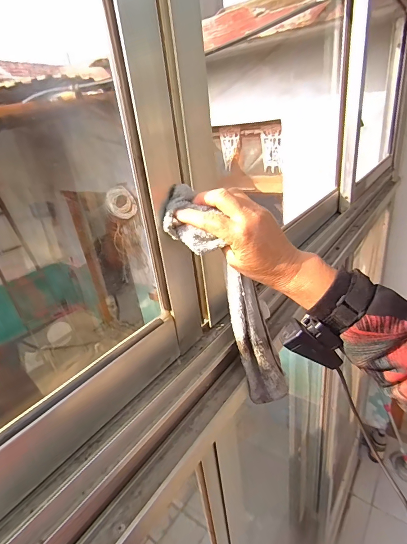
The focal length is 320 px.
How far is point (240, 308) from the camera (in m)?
0.396
